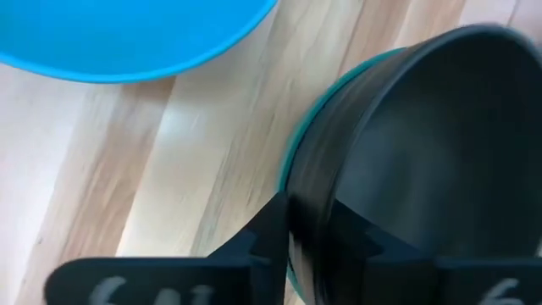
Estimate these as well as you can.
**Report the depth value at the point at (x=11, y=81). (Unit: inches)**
5.9 in

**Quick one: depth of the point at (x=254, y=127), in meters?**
0.185 m

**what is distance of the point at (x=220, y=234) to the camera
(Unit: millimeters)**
190 mm

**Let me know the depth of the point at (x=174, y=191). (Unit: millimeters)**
179 mm

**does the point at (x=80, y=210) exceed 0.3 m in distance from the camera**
Nope

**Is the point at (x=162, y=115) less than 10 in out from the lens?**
Yep

